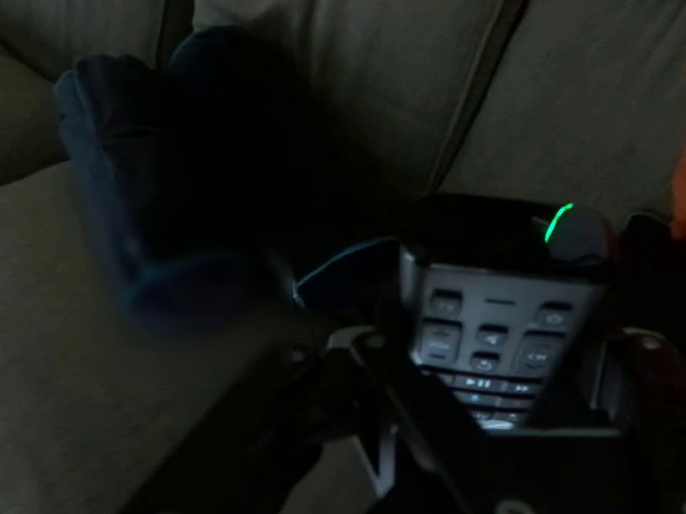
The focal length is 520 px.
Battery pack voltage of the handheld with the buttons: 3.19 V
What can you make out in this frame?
Couch cushions, dark blue fabric item, button remote, black gripper, green light.
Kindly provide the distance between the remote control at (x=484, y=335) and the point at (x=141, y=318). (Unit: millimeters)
Approximately 596 mm.
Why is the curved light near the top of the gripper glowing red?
It's glowing green, not red.
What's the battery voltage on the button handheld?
3.19 V
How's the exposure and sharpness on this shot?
It's very dark and underexposed, with soft, blurry detail and deep shadows.
